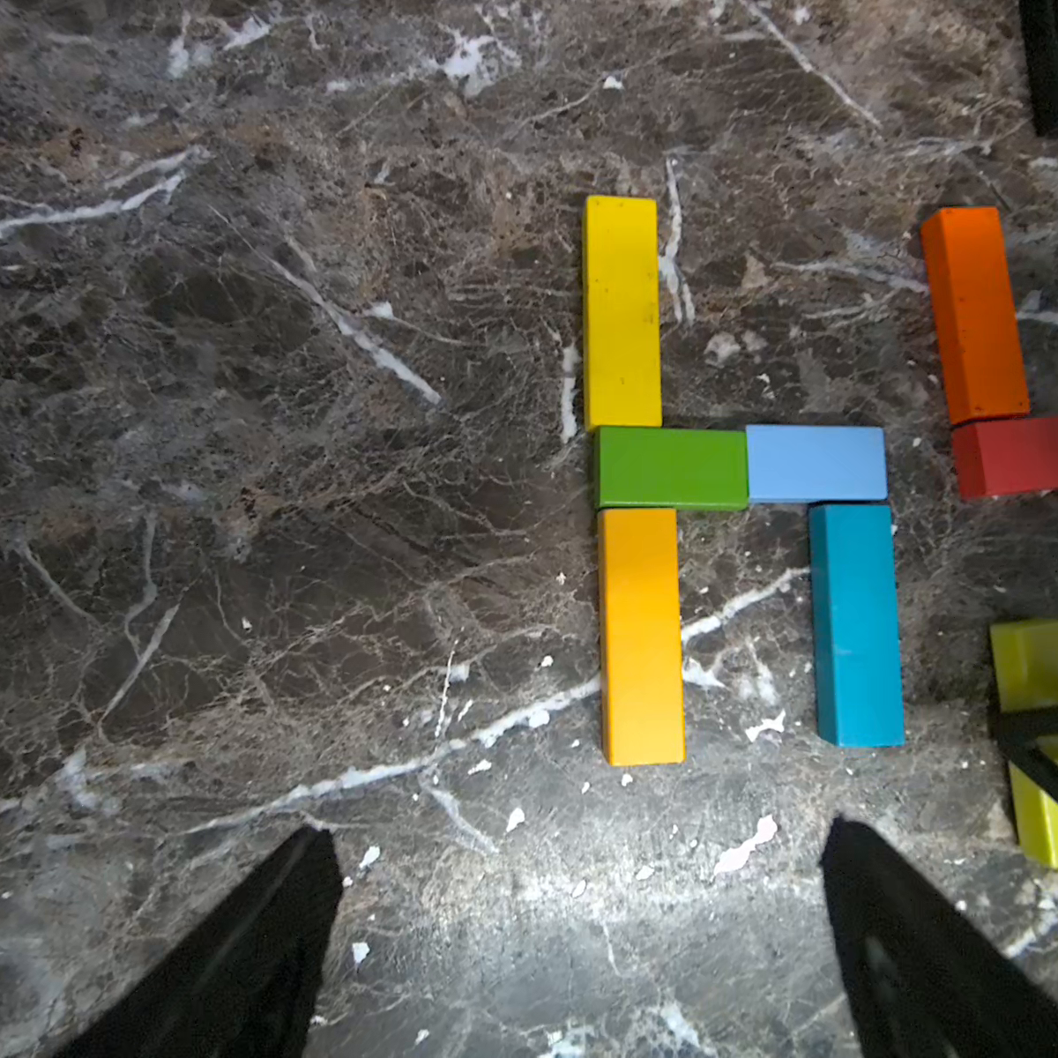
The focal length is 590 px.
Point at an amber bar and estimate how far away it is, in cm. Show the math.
Pixel: (641, 636)
Opposite edges: (600, 638), (682, 637)
Span in pixels = sqrt((682 - 600)**2 + (638 - 637)**2) = 82 px
True span ~ 3.1 cm
Distance from the camera = focal length * true span / span in pixels = 590 * 3.1 / 82 = 22.3 cm
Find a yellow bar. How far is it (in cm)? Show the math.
Pixel: (622, 310)
Opposite edges: (618, 198), (623, 425)
Span in pixels = sqrt((623 - 618)**2 + (425 - 198)**2) = 227 px
True span ~ 8.9 cm
Distance from the camera = focal length * true span / span in pixels = 590 * 8.9 / 227 = 23.1 cm
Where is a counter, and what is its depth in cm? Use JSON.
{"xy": [108, 459], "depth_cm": 22.4}
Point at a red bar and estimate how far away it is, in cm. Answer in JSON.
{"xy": [1026, 456], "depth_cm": 25.6}
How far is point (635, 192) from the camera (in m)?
0.262
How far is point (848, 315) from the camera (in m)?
0.269
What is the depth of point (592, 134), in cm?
26.2
